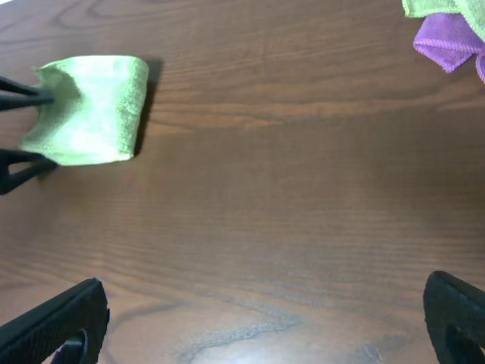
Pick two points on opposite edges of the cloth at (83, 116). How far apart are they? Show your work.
Actual size ~ 13.6 cm
Endpoints: (73, 165), (96, 56)
Size in the image = sqrt((96 - 73)**2 + (165 - 56)**2) = 111 px
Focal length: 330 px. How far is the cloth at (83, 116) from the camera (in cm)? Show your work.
Distance = focal length * actual size / size in the image = 330 * 13.6 / 111 = 40.4 cm
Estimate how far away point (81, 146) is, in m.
0.375
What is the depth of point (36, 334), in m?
0.070
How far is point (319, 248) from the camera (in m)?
0.273
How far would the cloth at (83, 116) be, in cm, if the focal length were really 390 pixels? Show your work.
Distance = focal length * actual size / size in the image = 390 * 13.6 / 111 = 47.8 cm
